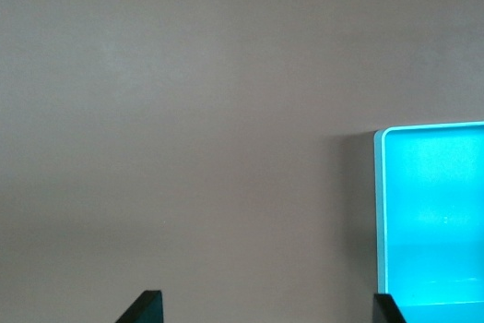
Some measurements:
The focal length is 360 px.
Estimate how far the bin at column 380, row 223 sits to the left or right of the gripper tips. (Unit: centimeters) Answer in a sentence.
Seen from the wrist camera, the bin at column 380, row 223 is offset from the fingertips by 13.9 cm to the right.
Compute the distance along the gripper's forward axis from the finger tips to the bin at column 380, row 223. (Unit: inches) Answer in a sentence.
Along where the gripper points, the separation between its tips and the bin at column 380, row 223 is 13.8 in.
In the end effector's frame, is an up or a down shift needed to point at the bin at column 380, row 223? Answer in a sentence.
In the end effector's frame, the vertical direction toward the bin at column 380, row 223 is down.
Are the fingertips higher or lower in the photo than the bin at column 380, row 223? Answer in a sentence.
The fingertips are lower in the photo.
